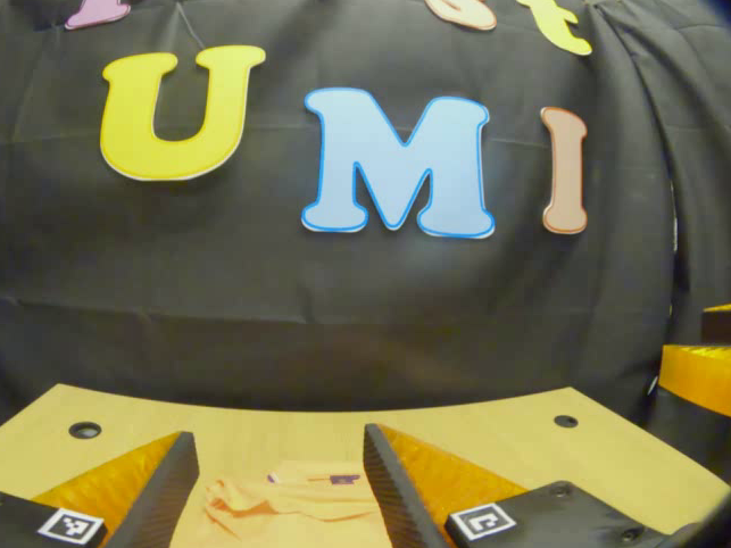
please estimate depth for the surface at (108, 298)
58 cm
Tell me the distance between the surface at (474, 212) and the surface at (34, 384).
108 cm
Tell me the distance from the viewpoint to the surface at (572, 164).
74 cm
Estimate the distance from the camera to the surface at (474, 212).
71 cm
